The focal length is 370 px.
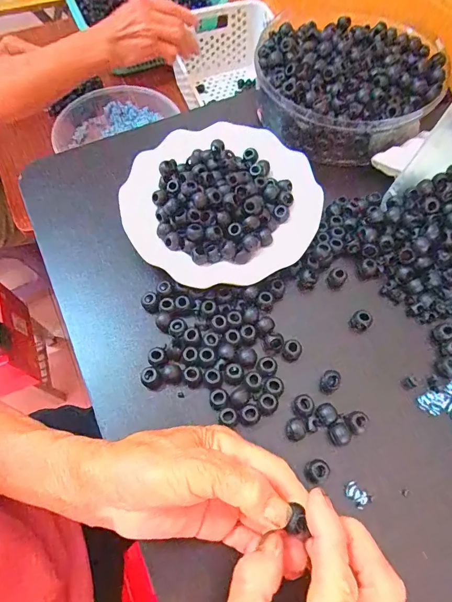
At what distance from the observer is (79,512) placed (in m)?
0.227

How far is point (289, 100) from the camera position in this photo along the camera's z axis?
14.08 inches

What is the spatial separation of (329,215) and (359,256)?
0.049m

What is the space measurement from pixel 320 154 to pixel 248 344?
0.730 ft

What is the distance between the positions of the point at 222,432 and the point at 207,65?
767 mm

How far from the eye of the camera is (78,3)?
98.3 centimetres

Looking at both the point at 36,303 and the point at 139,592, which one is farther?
the point at 36,303

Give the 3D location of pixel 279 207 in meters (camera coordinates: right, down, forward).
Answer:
(0.049, -0.087, 0.347)

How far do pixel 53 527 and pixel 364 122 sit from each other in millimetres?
448

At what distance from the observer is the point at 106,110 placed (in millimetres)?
725

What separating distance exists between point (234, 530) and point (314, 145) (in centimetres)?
35.0

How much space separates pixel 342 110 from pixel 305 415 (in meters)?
0.279

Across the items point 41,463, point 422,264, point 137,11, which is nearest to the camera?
point 41,463

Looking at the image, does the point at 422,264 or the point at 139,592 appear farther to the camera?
the point at 139,592

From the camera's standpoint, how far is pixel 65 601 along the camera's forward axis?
29.9cm

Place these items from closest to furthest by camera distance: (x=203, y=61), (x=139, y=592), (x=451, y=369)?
(x=451, y=369) < (x=139, y=592) < (x=203, y=61)

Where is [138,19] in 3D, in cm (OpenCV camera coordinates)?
(-12.0, -38.7, 51.2)

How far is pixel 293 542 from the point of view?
20.9 centimetres

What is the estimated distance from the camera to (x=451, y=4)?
2.714 ft

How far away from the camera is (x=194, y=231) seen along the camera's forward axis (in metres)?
0.325

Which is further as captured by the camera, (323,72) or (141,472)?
(323,72)

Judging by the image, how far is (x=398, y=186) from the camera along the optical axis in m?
0.334

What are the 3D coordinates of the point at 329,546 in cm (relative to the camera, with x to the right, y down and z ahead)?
(5.0, 11.9, 18.1)
